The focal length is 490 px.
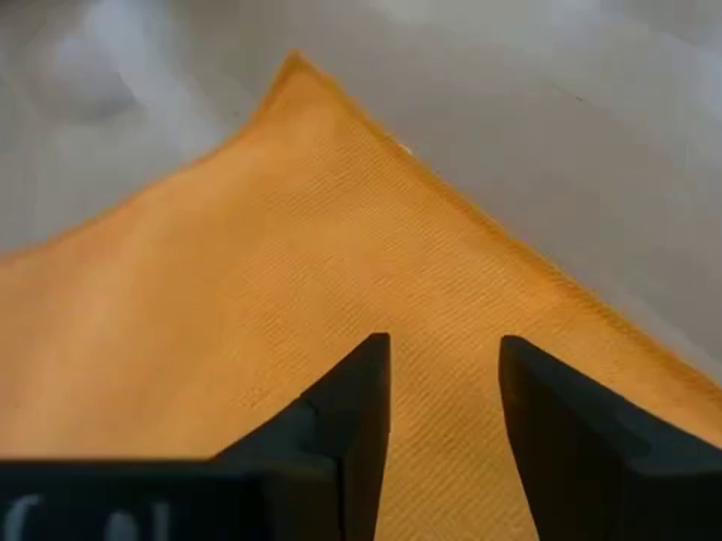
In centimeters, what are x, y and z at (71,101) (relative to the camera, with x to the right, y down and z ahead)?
(-15.4, -9.1, 27.4)

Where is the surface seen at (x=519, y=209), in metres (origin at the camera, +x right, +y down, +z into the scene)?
(0.063, -0.024, 0.186)

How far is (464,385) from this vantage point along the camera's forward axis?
147 millimetres

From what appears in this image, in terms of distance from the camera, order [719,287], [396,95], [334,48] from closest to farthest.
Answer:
[719,287]
[396,95]
[334,48]

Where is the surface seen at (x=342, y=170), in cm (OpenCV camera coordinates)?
(-0.7, -4.2, 20.9)

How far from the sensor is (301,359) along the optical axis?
0.526 ft

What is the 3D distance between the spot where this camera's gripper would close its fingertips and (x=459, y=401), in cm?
4.3

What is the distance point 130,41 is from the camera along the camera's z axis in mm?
309

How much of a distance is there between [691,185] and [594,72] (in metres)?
0.083

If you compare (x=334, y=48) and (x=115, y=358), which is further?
(x=334, y=48)

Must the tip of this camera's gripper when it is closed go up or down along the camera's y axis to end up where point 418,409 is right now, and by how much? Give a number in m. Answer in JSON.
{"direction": "down", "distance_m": 0.023}

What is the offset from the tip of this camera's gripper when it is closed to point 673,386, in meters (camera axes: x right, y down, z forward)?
(0.072, 0.016, 0.028)

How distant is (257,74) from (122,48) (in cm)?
9.7

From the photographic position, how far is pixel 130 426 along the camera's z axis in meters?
0.155

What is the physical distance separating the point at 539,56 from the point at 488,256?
0.137 m

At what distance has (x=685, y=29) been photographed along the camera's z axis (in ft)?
0.798

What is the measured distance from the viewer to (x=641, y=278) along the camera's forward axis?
16.0 cm

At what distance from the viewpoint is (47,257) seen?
0.199 m

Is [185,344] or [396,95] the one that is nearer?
[185,344]

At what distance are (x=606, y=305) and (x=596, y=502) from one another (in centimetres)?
11.1

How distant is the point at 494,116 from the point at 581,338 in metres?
0.119

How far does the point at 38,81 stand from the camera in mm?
292

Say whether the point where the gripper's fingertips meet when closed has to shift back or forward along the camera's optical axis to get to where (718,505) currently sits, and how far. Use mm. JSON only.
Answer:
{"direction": "back", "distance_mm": 70}

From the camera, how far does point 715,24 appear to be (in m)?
0.241

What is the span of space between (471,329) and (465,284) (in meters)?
0.018

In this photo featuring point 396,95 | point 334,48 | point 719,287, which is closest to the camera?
point 719,287
